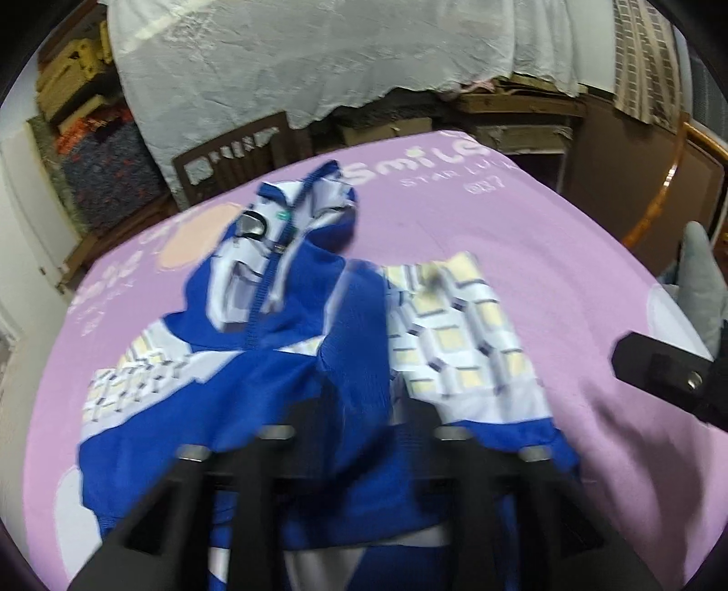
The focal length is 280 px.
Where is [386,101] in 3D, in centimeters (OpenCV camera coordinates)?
(7.6, -77.2, 83.0)

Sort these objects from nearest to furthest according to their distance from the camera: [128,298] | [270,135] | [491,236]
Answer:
[491,236] < [128,298] < [270,135]

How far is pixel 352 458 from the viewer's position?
10.3cm

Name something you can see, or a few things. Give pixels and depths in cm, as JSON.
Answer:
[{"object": "hoodie", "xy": [254, 363], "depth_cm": 15.7}]

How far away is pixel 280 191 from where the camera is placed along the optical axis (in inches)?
12.05

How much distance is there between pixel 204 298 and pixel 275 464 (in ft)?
0.668

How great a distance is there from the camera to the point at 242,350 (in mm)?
176

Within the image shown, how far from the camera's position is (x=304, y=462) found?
69 millimetres

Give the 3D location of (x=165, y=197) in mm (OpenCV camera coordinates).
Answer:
(-854, -478, 897)

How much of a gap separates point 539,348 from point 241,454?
0.591 ft

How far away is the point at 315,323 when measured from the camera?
0.195m

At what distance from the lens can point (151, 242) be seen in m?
0.387

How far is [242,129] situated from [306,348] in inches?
29.55

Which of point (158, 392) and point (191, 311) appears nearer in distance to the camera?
point (158, 392)

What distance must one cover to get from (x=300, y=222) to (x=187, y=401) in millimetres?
226

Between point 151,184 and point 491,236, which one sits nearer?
point 491,236

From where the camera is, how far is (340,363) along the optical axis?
5.07 inches

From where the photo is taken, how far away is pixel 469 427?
130 mm
